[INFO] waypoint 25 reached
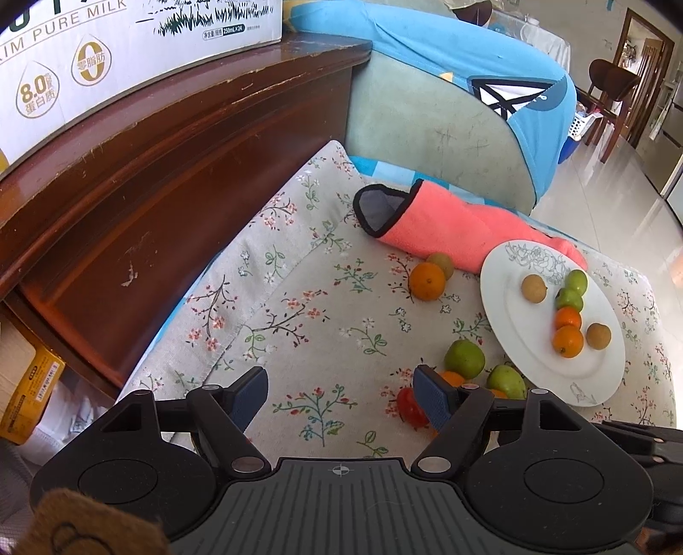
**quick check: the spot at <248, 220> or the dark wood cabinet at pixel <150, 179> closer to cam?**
The dark wood cabinet at pixel <150, 179>.

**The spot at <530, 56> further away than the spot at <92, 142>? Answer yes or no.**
Yes.

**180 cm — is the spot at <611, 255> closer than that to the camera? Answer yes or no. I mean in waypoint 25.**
Yes.

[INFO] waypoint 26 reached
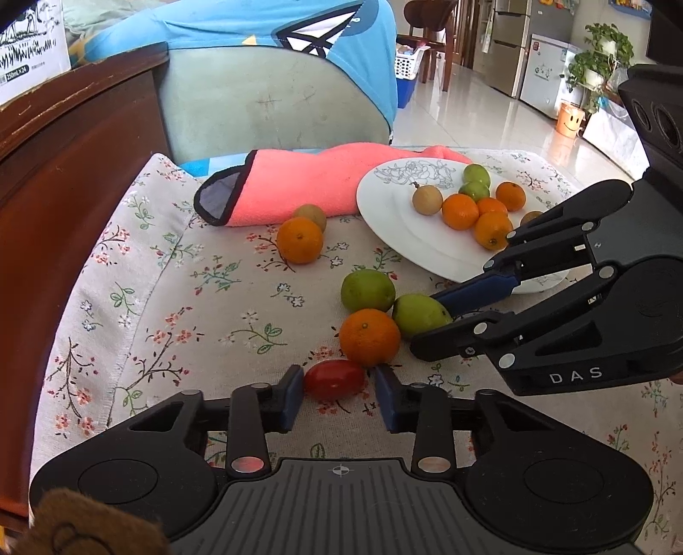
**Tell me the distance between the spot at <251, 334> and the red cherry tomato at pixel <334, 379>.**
6.5 cm.

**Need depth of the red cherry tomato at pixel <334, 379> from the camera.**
15.4 cm.

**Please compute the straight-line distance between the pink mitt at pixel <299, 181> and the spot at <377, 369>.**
19.2 cm.

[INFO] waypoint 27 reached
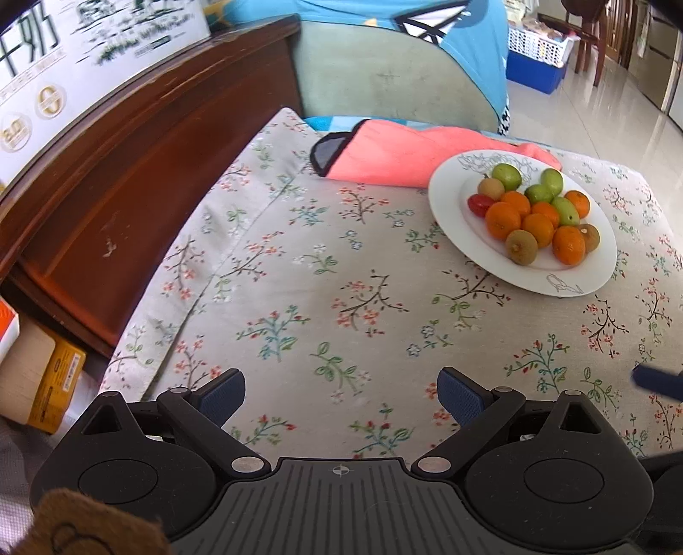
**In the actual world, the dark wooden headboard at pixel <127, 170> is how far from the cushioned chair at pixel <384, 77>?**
36.8 cm.

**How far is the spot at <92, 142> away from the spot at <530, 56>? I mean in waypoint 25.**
45.2 cm.

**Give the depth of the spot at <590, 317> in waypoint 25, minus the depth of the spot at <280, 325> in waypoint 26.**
9.3 cm.

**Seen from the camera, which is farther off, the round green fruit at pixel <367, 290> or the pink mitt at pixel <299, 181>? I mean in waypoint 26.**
The pink mitt.

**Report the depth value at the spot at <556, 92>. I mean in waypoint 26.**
177.1 cm.

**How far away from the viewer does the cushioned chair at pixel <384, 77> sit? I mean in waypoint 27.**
38.5 cm.

